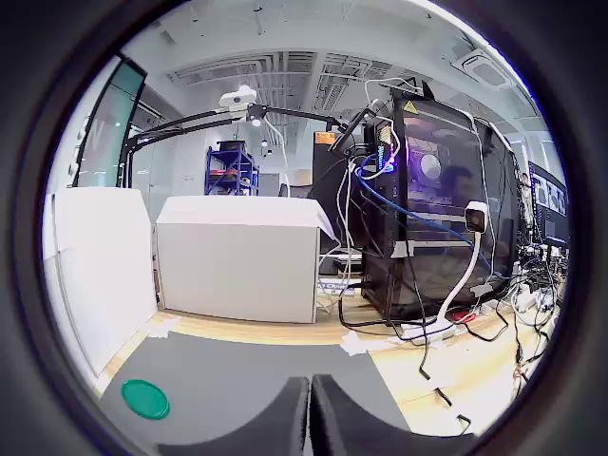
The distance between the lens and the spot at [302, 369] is 34 cm.
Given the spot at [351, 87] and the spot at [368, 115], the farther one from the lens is the spot at [351, 87].
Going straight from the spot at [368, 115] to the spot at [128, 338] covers 68 cm.
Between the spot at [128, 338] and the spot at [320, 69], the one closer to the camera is the spot at [128, 338].
